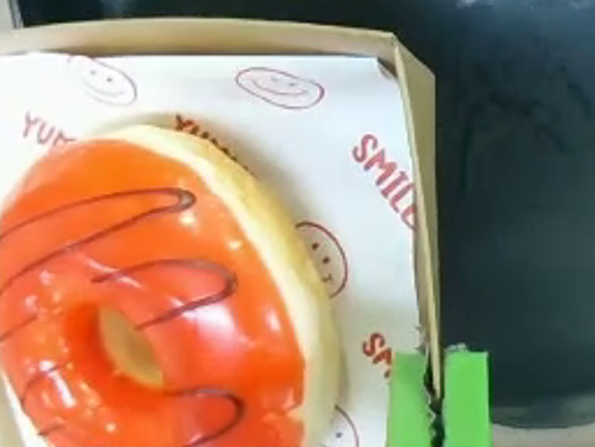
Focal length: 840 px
[INFO] closer to viewer the paper-lined cardboard box at (332, 123) vs the surface at (503, 211): the paper-lined cardboard box at (332, 123)
[INFO] the surface at (221, 35) vs the surface at (454, 165) farther: the surface at (454, 165)
[INFO] spatial distance the paper-lined cardboard box at (332, 123) to the surface at (390, 123): 1.1 cm
[INFO] the surface at (61, 186) observed depth: 16.4 cm
[INFO] depth reading for the surface at (390, 123): 14.7 cm
[INFO] camera depth of the red-glazed donut at (144, 323): 16.2 cm
[INFO] the surface at (241, 165) depth estimate: 15.8 cm
